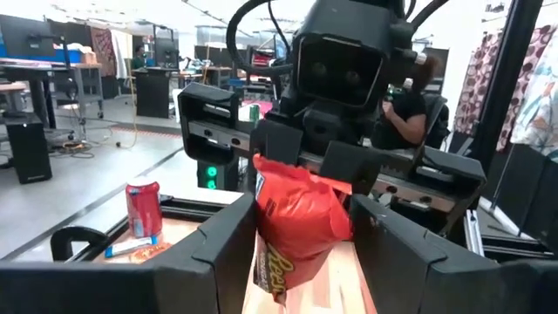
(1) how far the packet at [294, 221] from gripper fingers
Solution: 0.6 inches.
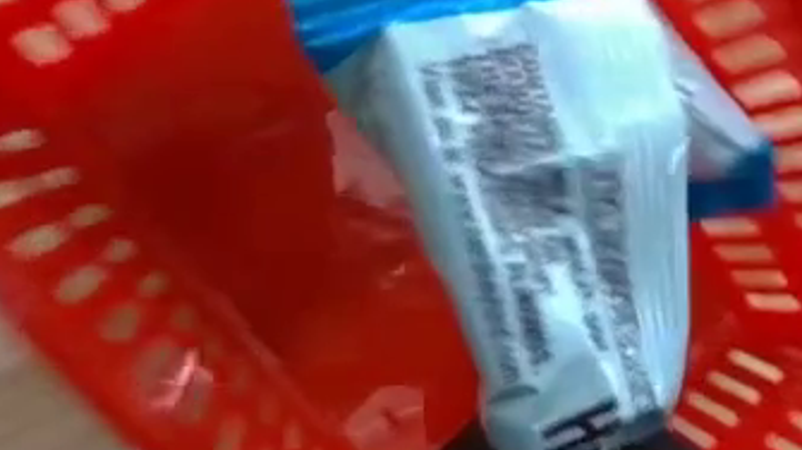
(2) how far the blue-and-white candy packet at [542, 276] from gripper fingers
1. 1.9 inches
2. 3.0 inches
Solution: 1
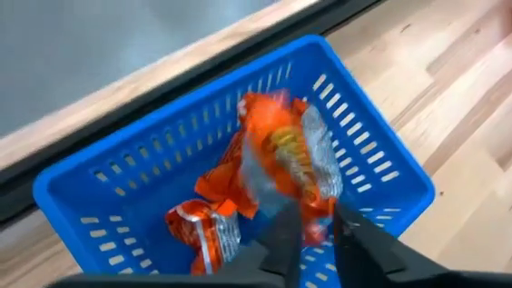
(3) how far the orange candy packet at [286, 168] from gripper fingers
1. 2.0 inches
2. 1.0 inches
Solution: 1
